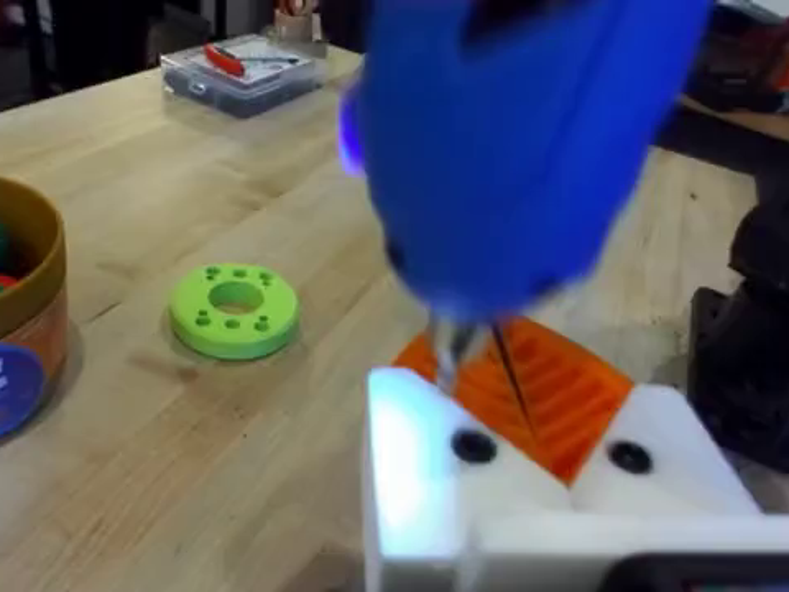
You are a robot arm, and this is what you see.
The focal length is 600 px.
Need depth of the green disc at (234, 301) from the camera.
Roughly 43.1 centimeters.
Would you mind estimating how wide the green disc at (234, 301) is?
That'd be about 8.5 centimeters.
